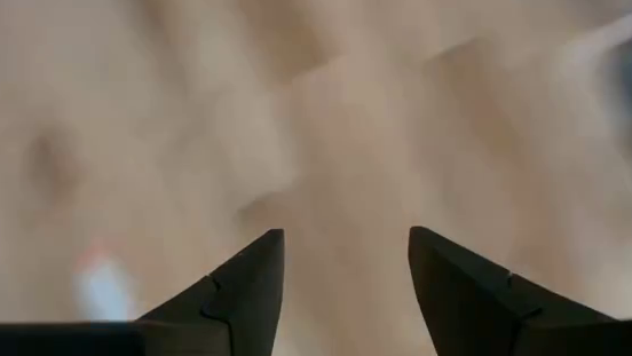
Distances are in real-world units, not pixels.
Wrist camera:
Operator: Pixel column 111, row 186 is how far from pixel column 306, row 175?
Robot: distance from pixel column 306, row 175 to pixel column 111, row 186 is roughly 0.098 metres
Operator: Tell me the distance between the camera and pixel column 566, row 206.
Robot: Measured from the camera, pixel column 566, row 206 is 0.206 metres away.
Operator: How far is it from pixel column 202, row 85 over to pixel column 566, row 206?
Robot: The vector from pixel column 202, row 85 to pixel column 566, row 206 has a length of 0.210 metres.
Operator: Estimate the distance between the camera and pixel column 306, row 175.
Robot: The distance between the lens and pixel column 306, row 175 is 0.194 metres.
Operator: Where along the depth axis is pixel column 207, row 230, counting from the camera?
Robot: Pixel column 207, row 230 sits 0.187 metres from the camera.
Operator: From where this photo was taken, how far away is pixel column 202, row 85?
Robot: The scene depth at pixel column 202, row 85 is 0.192 metres.
